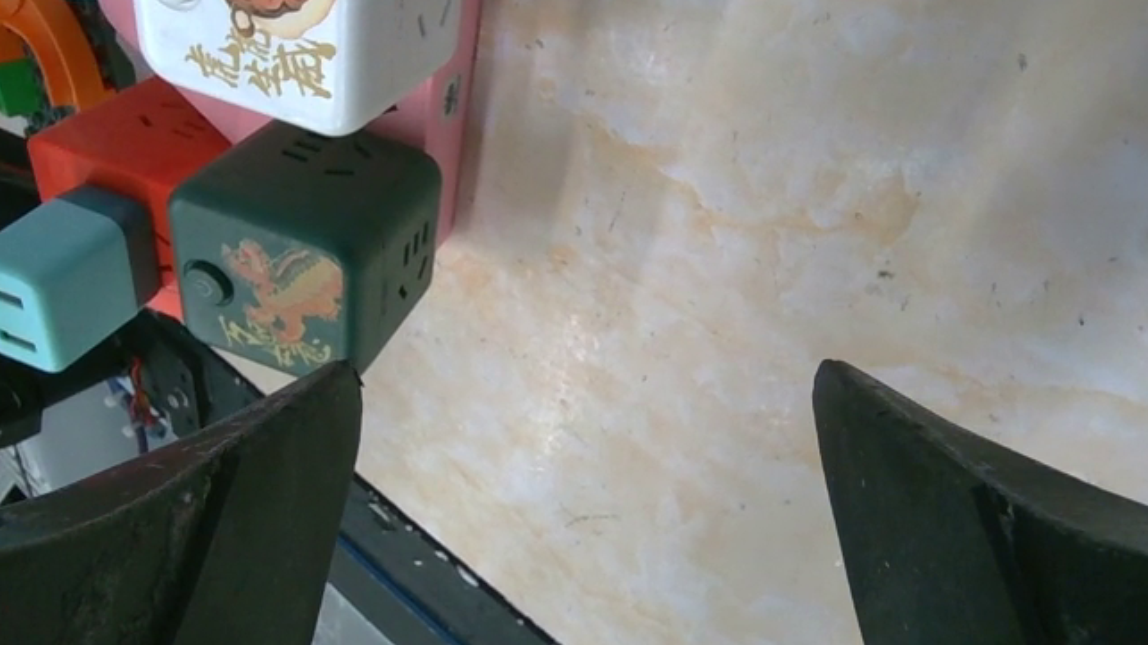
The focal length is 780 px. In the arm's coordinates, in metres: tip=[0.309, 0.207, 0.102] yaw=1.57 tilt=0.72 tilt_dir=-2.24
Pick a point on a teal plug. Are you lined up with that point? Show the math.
Teal plug: pixel (59, 272)
Spot straight below the gripper: (771, 230)
Gap right in the picture ≈ -0.167 m
Gap up in the picture ≈ -0.014 m
Picture right, in the arm's axes = (cos(yaw), sin(yaw)) = (cos(1.57), sin(1.57)) = (0.001, 1.000)
Picture up, in the arm's axes = (-sin(yaw), cos(yaw)) = (-1.000, 0.001)
Move = gap right × picture right + gap up × picture up = -0.167 × (0.001, 1.000) + (-0.014) × (-1.000, 0.001) = (0.014, -0.167) m
New position = tip + move = (0.309, 0.207) + (0.014, -0.167) = (0.323, 0.040) m
Length of the move = √(0.014² + (-0.167)²) = 0.168 m
Lined up (within 0.02 m)? 0.168 ≥ 0.02, so no
